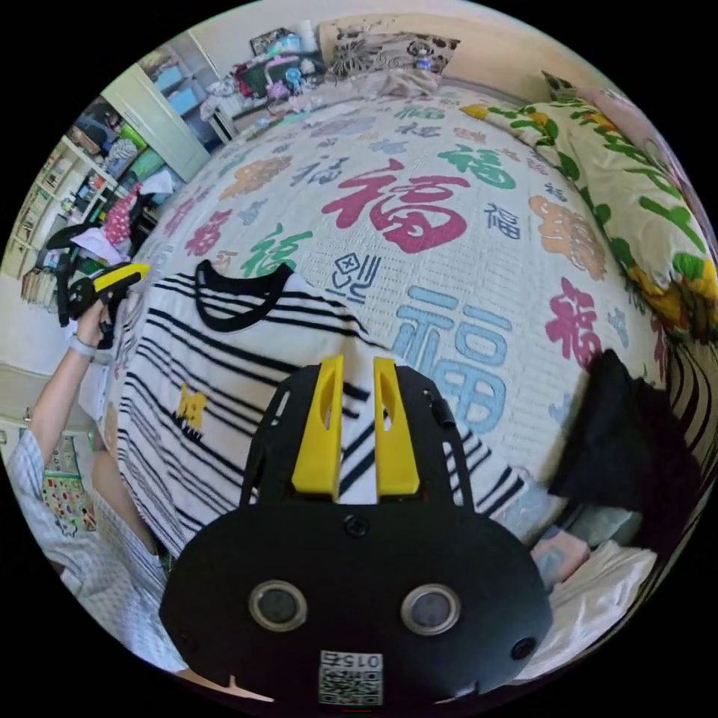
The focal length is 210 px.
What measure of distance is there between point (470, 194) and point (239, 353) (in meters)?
0.373

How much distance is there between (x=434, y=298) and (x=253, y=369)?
0.668 feet

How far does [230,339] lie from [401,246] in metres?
0.226

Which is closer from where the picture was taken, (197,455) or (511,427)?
(511,427)

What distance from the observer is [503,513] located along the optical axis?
150 mm

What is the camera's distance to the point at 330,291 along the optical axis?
217 mm

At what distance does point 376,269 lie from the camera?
0.692 ft

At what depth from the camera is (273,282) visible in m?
0.224

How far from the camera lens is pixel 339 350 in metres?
0.202

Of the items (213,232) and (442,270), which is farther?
(213,232)

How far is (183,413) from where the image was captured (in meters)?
0.225

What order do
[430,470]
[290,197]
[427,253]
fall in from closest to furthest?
[430,470] → [427,253] → [290,197]

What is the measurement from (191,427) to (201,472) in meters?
0.060

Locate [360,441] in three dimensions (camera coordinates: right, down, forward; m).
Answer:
(0.004, 0.070, 0.183)

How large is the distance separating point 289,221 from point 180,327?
0.747 feet

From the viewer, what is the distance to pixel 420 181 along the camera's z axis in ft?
0.751

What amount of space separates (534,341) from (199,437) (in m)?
0.406

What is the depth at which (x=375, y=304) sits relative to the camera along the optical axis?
0.673 feet

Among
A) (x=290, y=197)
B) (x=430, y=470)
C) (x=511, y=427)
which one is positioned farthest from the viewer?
(x=290, y=197)

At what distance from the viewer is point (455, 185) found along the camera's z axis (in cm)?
22.0

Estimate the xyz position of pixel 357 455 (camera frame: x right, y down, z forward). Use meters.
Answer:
(0.001, 0.085, 0.183)

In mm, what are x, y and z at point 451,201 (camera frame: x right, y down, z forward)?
(127, -216, 215)

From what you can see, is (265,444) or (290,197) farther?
(290,197)
